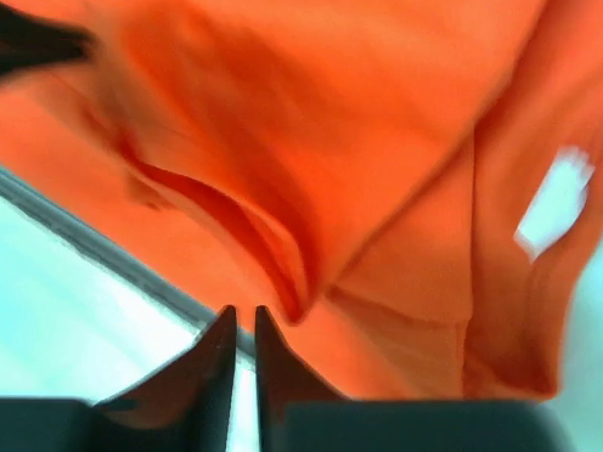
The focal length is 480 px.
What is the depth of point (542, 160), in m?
0.138
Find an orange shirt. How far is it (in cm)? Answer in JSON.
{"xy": [322, 143], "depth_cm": 17.7}
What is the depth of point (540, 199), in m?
0.142
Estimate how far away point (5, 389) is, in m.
0.595
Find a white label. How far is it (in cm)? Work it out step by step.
Position in the image: (558, 204)
Edge pixels: (529, 255), (586, 153)
Size in the image = sqrt((586 - 529)**2 + (255 - 153)**2) = 117 px
Actual size ~ 3.4 cm
Distance from the camera = focal length * actual size / size in the image = 480 * 3.4 / 117 = 13.9 cm
